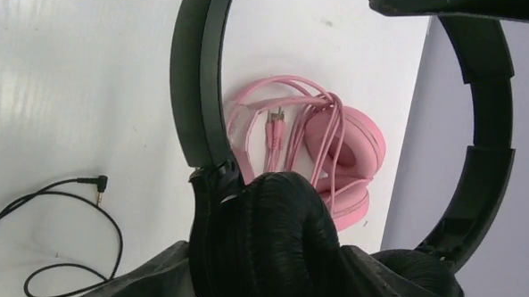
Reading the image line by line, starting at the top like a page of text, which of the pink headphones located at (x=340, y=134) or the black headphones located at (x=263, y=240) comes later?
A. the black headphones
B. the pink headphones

A

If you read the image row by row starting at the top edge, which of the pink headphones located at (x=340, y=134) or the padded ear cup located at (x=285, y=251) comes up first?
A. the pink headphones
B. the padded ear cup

A

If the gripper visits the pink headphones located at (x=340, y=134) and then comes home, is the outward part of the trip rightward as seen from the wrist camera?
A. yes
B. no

A

